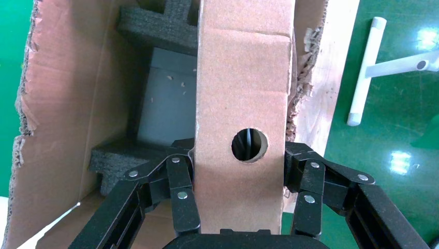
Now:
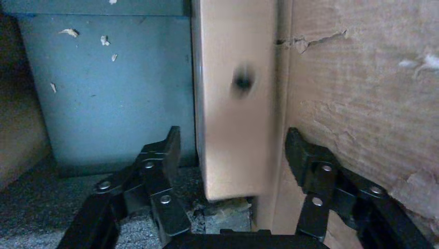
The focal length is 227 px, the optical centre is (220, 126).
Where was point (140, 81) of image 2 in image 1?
[192, 106]
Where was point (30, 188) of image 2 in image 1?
[124, 144]
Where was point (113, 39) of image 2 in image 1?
[187, 84]
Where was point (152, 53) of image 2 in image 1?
hidden
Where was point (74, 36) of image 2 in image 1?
[170, 79]
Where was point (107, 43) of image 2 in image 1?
[183, 86]
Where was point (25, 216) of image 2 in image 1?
[127, 151]
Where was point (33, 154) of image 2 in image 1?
[123, 131]
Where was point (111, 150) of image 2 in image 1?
[165, 138]
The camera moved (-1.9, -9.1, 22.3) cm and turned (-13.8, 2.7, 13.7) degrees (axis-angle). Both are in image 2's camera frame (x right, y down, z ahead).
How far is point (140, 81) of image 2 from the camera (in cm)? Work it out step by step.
Same point in image 1: (192, 106)
Lens distortion: small
Corrected for the turn = (192, 106) rotated by (13.8, -2.7, -13.7) degrees = (169, 58)
Parallax in x = 169 - 140 = 29 px
Pixels from centre = 169 - 220 = -51 px
Depth = (focal length · move right - pixels from centre · move ahead) / parallax = (227 · (-1.9) - (-51) · 22.3) / 29 = (-431.3 - (-1137.3)) / 29 = 706 / 29 = 24.3 cm
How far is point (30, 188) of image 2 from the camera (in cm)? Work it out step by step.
Same point in image 1: (124, 144)
Lens distortion: small
Corrected for the turn = (124, 144) rotated by (13.8, -2.7, -13.7) degrees = (112, 113)
Parallax in x = 112 - 30 = 82 px
Pixels from centre = 112 - 220 = -108 px
Depth = (focal length · move right - pixels from centre · move ahead) / parallax = (227 · (-1.9) - (-108) · 22.3) / 82 = (-431.3 - (-2408.4)) / 82 = 1977.1 / 82 = 24.1 cm
